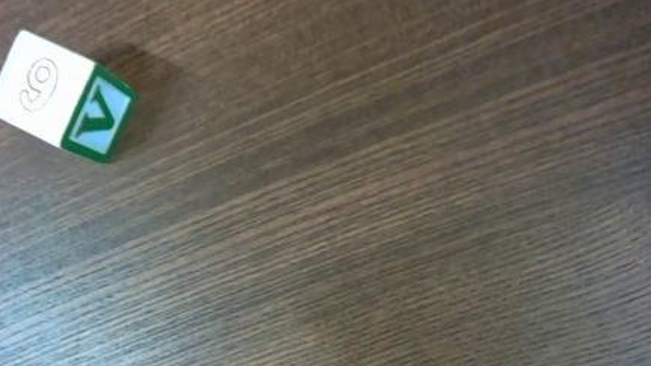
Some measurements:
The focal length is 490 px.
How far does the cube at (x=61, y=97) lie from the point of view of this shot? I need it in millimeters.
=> Around 154 mm.
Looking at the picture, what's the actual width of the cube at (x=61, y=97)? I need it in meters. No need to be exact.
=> Around 0.03 m.
